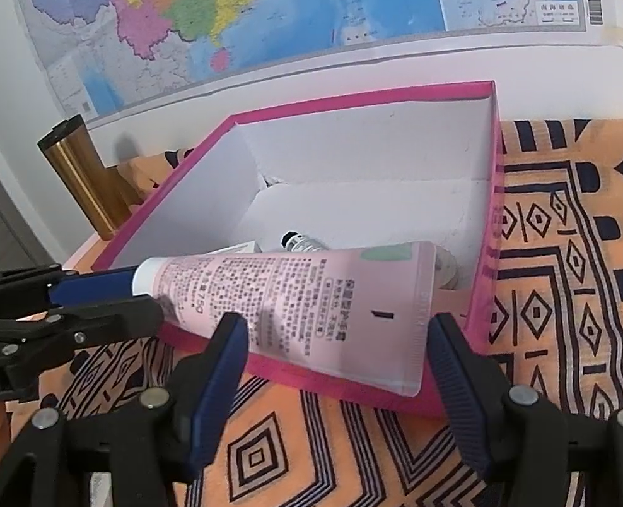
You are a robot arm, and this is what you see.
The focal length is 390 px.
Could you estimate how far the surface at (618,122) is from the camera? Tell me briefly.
252 millimeters, roughly.
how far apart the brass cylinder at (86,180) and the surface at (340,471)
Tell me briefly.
About 515 millimeters.
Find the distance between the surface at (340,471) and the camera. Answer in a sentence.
It's roughly 210 millimeters from the lens.
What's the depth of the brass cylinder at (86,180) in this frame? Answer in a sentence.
The camera is 501 millimeters from the brass cylinder at (86,180).
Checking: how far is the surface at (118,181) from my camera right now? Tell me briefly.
Estimated at 652 millimeters.
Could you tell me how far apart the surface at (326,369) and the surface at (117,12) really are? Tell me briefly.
Best guess: 565 millimeters.
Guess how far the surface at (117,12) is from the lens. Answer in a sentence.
It's 430 millimeters away.
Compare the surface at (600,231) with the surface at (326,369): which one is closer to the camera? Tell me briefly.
Should be the surface at (326,369).
